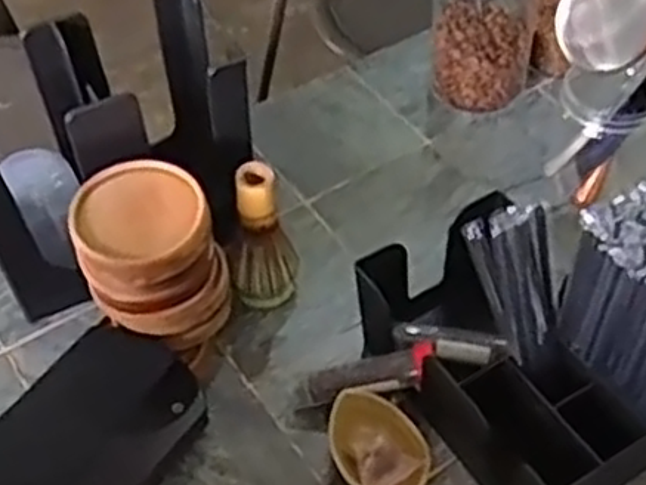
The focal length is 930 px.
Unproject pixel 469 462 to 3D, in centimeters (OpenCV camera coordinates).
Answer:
(11.2, 16.7, 69.9)

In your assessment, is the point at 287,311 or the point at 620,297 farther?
the point at 287,311

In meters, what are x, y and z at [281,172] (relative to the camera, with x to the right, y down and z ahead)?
(-0.041, -0.071, 0.956)

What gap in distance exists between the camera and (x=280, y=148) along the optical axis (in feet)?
3.197

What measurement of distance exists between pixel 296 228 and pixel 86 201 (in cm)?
24.5

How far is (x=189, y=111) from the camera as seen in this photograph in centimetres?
85.7

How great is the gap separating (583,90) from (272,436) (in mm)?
430

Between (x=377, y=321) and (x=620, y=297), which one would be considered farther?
(x=377, y=321)

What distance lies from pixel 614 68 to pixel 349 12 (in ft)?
2.351

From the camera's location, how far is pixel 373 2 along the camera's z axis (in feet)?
4.835

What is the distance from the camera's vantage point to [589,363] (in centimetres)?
65.9

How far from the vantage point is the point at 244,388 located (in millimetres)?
769

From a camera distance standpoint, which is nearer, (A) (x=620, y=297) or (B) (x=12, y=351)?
(A) (x=620, y=297)

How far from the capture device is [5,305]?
845 mm

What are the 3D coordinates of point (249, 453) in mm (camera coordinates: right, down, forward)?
(-58, 166, 731)

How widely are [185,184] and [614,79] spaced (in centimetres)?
40.8

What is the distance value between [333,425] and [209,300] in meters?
0.145

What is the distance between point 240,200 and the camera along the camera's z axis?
0.749 metres

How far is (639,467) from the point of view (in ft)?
2.023

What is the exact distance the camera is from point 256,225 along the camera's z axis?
0.768 metres

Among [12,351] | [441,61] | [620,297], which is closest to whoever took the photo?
[620,297]

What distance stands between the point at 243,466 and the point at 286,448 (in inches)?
1.42

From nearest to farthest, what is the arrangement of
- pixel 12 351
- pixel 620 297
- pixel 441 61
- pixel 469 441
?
pixel 620 297 → pixel 469 441 → pixel 12 351 → pixel 441 61
